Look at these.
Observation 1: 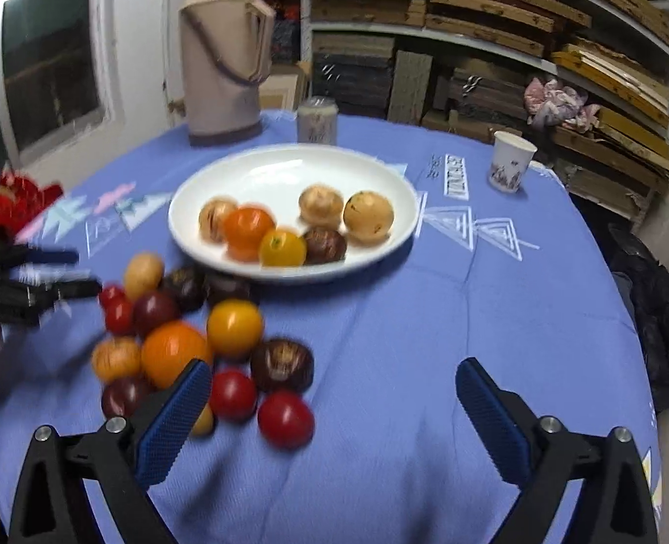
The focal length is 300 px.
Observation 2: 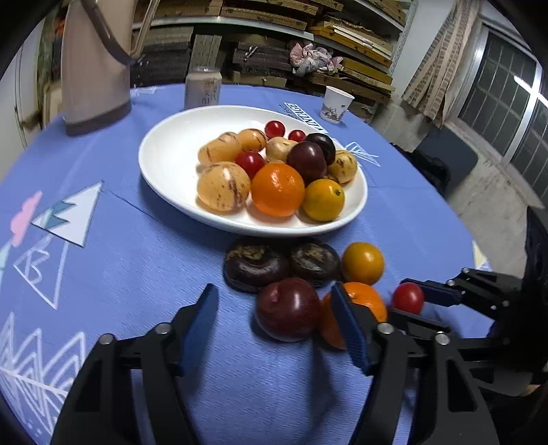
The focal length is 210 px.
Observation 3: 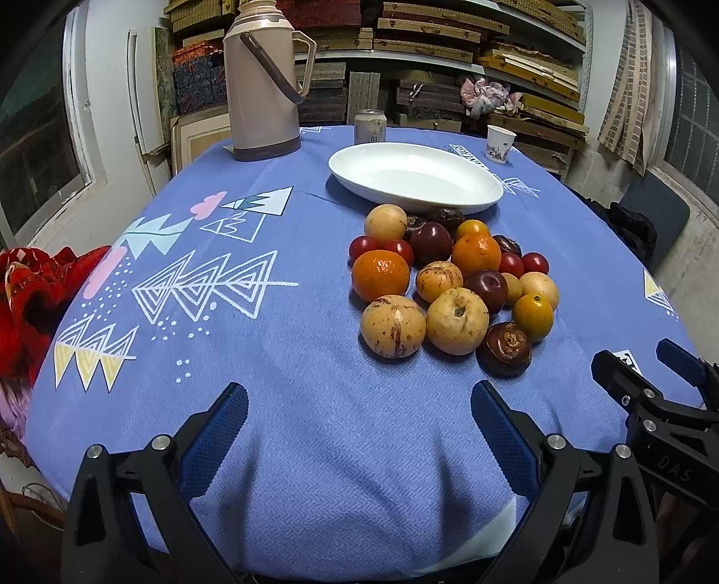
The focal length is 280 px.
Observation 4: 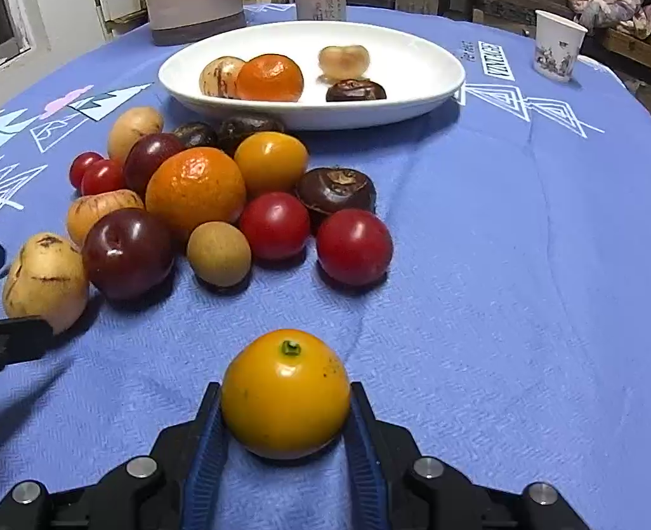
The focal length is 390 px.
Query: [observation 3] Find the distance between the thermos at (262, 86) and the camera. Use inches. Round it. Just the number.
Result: 15
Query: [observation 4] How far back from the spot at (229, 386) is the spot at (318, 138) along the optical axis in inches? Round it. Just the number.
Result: 6
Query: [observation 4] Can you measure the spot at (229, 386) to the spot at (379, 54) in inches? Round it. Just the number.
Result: 15
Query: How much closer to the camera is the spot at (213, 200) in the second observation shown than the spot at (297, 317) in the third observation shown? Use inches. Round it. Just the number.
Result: 2
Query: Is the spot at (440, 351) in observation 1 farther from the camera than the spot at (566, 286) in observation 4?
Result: Yep
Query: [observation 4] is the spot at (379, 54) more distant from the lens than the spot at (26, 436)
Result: Yep
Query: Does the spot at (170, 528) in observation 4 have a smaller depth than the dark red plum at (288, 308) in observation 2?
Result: Yep
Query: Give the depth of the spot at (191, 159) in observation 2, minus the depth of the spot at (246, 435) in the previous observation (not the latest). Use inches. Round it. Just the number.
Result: 3
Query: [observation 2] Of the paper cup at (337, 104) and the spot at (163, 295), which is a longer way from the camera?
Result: paper cup at (337, 104)
